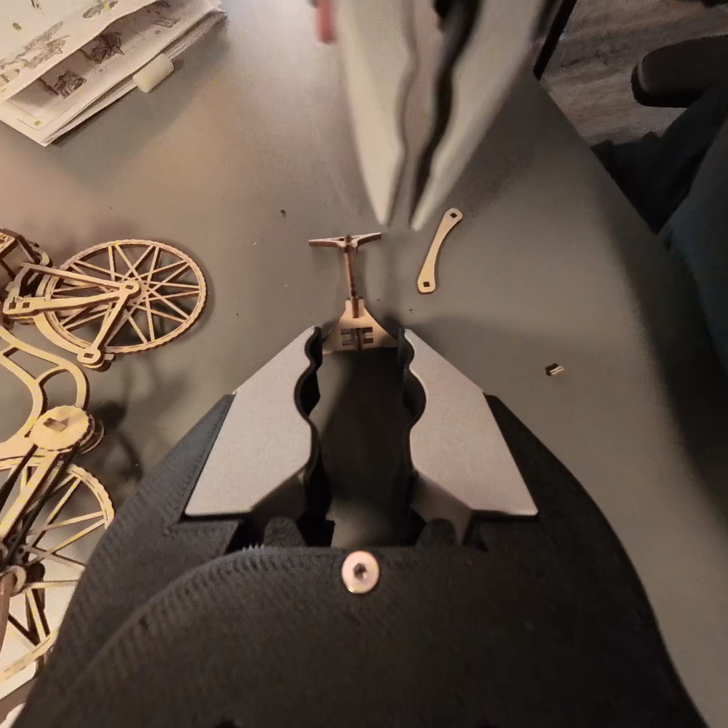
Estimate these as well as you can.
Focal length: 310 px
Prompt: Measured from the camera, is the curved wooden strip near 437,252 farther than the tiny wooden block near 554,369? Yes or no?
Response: Yes.

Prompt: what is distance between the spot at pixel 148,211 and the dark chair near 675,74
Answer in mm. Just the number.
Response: 537

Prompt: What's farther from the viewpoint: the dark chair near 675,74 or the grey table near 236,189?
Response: dark chair

